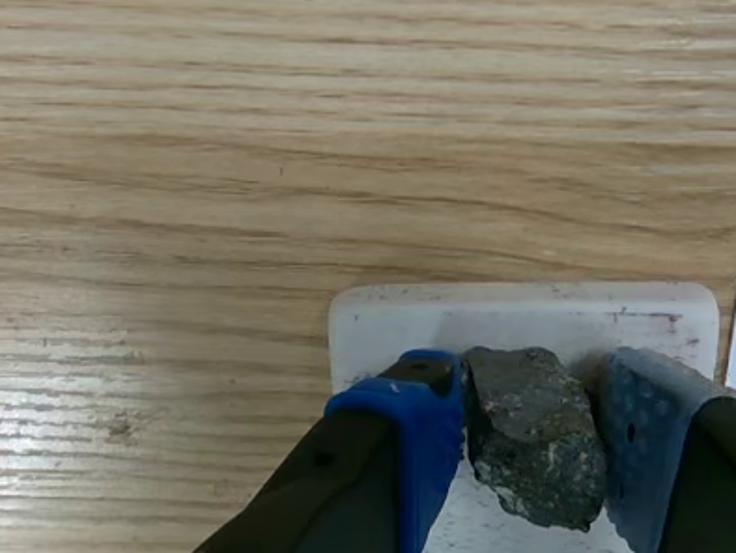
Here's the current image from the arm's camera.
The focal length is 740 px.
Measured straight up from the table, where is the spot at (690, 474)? 1.0 in
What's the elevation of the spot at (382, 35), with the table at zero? 0.0 in
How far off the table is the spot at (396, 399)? 0.7 in
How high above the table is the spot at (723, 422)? 1.0 in
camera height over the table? 4.7 in
